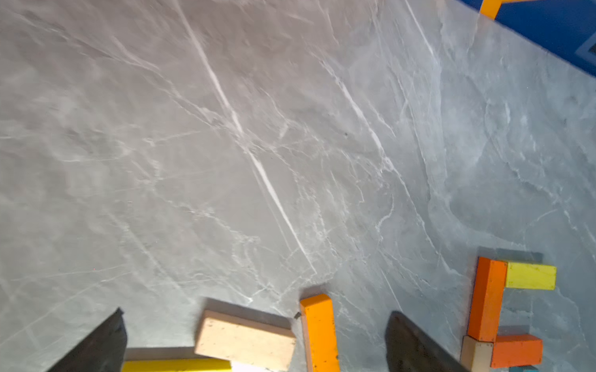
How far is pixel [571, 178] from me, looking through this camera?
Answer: 0.437 m.
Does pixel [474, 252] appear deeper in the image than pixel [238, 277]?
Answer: Yes.
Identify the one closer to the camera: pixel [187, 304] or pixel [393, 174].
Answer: Pixel [187, 304].
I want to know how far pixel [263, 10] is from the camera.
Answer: 0.240 m.
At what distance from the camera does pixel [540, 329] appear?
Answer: 0.416 m.
